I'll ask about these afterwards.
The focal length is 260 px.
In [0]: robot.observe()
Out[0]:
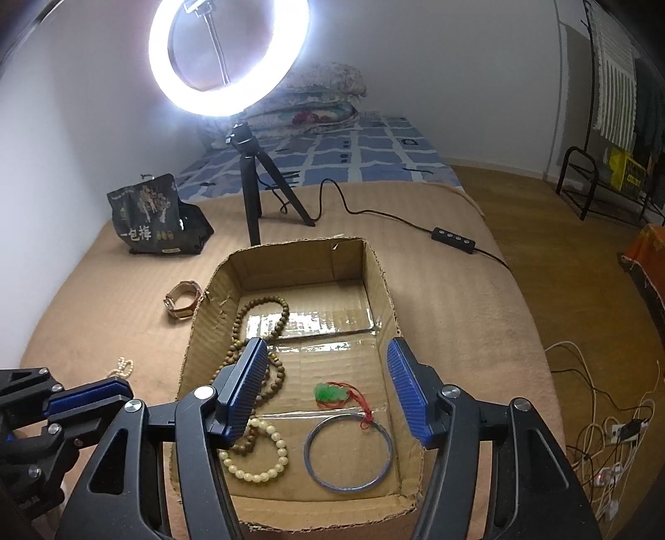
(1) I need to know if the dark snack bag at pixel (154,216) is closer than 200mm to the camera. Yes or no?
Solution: No
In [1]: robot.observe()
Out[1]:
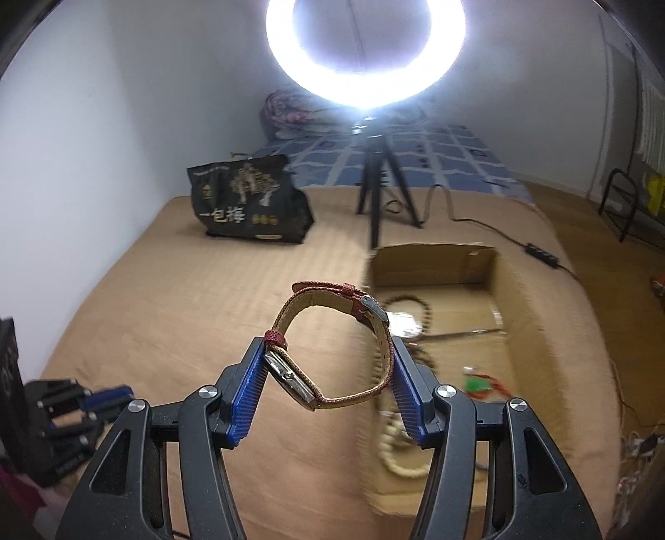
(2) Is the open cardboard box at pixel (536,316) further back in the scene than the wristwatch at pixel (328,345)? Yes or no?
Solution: No
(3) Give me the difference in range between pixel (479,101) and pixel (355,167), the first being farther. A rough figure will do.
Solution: The gap is 341mm.
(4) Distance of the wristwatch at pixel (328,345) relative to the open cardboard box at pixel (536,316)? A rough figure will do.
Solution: Looks like 223mm.
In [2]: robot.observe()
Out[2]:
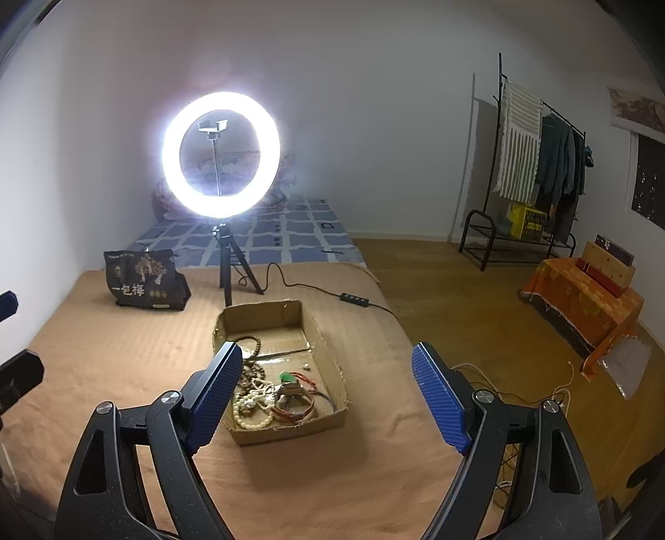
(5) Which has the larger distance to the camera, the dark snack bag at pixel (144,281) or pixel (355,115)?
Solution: pixel (355,115)
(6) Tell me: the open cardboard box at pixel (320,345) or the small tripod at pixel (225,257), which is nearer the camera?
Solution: I'd say the open cardboard box.
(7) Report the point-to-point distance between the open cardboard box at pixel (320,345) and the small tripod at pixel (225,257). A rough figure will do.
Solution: About 283mm, straight-line.
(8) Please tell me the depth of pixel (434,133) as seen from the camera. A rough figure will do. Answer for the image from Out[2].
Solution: It's about 1588mm away.
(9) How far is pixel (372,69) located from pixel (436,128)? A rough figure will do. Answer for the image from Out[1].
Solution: Roughly 1059mm.
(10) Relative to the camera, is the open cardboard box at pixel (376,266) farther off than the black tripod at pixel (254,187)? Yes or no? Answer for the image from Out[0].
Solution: No
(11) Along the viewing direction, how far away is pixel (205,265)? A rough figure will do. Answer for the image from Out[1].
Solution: About 409mm.
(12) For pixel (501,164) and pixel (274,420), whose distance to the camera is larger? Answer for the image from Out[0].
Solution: Pixel (501,164).
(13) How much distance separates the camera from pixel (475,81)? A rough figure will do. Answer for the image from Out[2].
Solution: Roughly 1366mm.
